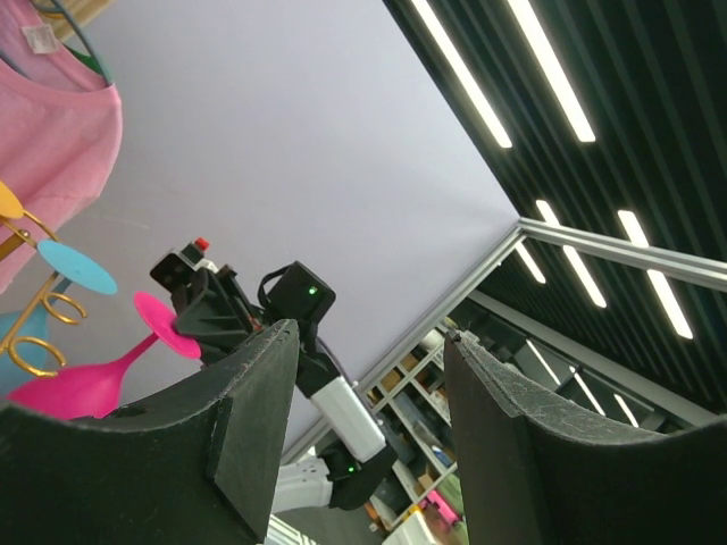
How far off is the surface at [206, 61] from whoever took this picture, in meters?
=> 0.740 meters
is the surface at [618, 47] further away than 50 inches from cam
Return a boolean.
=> true
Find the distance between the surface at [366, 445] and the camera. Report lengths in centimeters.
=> 67.7 centimeters
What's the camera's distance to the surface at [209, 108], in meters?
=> 0.763 meters
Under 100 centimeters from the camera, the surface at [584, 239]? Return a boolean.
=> true
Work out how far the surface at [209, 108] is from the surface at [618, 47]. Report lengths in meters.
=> 1.827 meters
